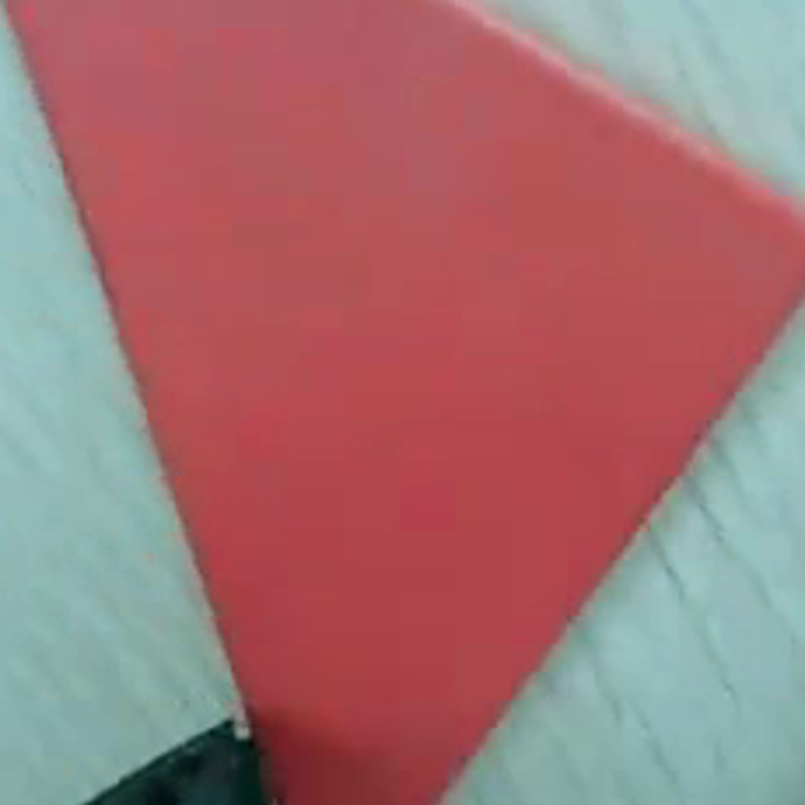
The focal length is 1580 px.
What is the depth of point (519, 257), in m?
0.11
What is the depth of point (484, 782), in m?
0.14
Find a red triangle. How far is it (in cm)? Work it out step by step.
Position in the image: (365, 414)
Edges: (125, 343), (702, 147)
Size in the image = √((702 - 125)² + (343 - 147)²) = 609 px
Physical size ≈ 4.3 cm
Depth = focal length · physical size / size in the image = 1580 · 4.3 / 609 = 11.2 cm
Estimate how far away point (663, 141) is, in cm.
11.0
